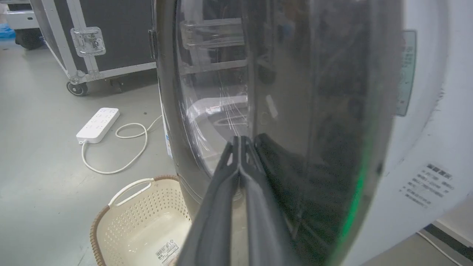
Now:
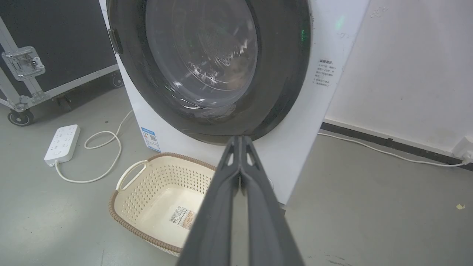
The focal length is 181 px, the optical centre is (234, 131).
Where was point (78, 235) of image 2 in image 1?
[68, 229]
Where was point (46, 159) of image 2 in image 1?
[77, 135]
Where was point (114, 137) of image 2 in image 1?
[143, 132]
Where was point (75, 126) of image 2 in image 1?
[116, 110]
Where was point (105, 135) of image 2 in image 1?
[138, 127]
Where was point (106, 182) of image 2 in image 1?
[117, 179]
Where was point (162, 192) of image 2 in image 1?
[162, 214]
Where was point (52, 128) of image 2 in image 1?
[99, 104]
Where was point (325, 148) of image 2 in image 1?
hidden
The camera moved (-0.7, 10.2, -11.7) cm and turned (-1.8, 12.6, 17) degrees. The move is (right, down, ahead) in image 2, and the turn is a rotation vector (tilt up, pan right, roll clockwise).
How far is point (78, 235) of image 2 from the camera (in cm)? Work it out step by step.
Same point in image 1: (68, 229)
Lens distortion: too large to triangulate
Depth by eye ≈ 52.4 cm
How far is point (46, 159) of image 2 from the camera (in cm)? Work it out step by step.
Same point in image 1: (77, 135)
Lens distortion: too large to triangulate
Depth by eye ≈ 70.9 cm
